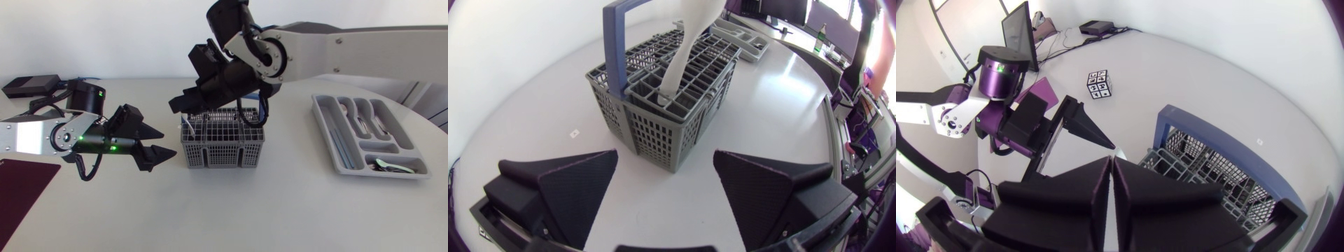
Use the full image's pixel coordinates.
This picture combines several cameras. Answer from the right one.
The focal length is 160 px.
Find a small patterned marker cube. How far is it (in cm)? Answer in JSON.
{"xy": [1099, 83], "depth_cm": 44.9}
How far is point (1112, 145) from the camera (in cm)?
23.3
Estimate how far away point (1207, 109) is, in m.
0.369
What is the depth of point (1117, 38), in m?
0.755
